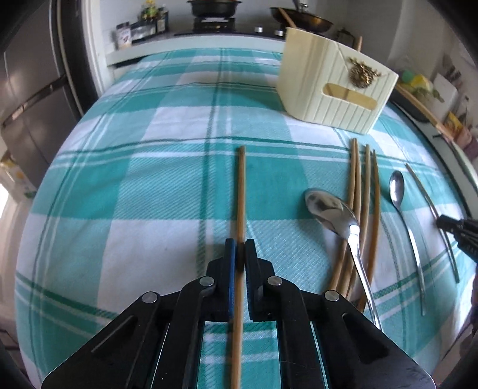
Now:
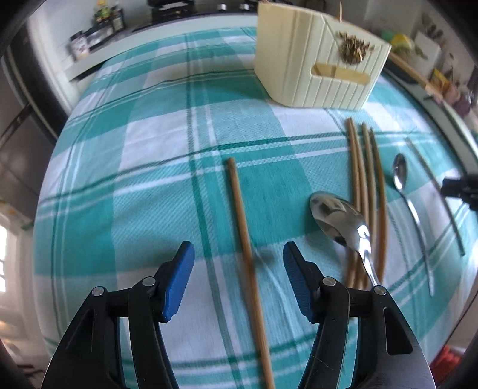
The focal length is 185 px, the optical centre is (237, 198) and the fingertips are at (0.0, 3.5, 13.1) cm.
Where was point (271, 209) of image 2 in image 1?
[269, 193]
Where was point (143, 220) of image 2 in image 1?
[152, 179]
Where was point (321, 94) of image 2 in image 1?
[331, 113]
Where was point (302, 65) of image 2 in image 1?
[315, 83]
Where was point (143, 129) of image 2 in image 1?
[169, 114]
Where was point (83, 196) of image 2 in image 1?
[102, 154]
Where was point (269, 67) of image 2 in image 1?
[287, 84]
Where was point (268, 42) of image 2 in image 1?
[289, 62]
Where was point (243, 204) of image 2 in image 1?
[245, 184]
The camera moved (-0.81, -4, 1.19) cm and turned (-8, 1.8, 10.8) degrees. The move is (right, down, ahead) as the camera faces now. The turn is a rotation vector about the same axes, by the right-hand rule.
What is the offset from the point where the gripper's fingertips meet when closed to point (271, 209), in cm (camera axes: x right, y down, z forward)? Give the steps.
In image 1: (269, 193)
Lens distortion: small
Corrected for the turn = (269, 193) rotated by (8, -1.8, -10.8) degrees = (260, 162)
Shift in y = 162 - 209 = -47 px
Pixels from centre = 162 - 198 = -36 px
Depth = (focal length · move down - pixels from centre · move ahead) / shift = (185 · (-4) - (-36) · 1.19) / (-47) = (-740 - (-42.84)) / (-47) = -697.16 / (-47) = 14.8 cm
Right of the camera = (x - centre x) · depth / focal length = (271 - 237) · 14.8 / 185 = 2.7 cm
Down from the camera = (y - centre y) · depth / focal length = (209 - 198) · 14.8 / 185 = 0.9 cm
From the fingertips = (right, down, depth) - fingertips = (2.7, 0.9, 14.8) - (0.0, 3.5, 13.1) = (2.7, -2.6, 1.7) cm
Between the fingers? no
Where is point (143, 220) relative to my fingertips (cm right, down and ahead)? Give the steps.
In image 1: (152, 179)
Lens distortion: large, but it mostly cancels out here
Corrected for the turn = (152, 179) rotated by (8, -1.8, -10.8) degrees = (139, 170)
Shift in y = 170 - 220 = -50 px
Pixels from centre = 170 - 198 = -28 px
Depth = (focal length · move down - pixels from centre · move ahead) / shift = (185 · (-4) - (-28) · 1.19) / (-50) = (-740 - (-33.32)) / (-50) = -706.68 / (-50) = 14.1 cm
Right of the camera ≈ -8.0 cm
Down from the camera ≈ 1.9 cm
From the fingertips = (right, down, depth) - fingertips = (-8.0, 1.9, 14.1) - (0.0, 3.5, 13.1) = (-8.0, -1.6, 1.0) cm
Between the fingers? no
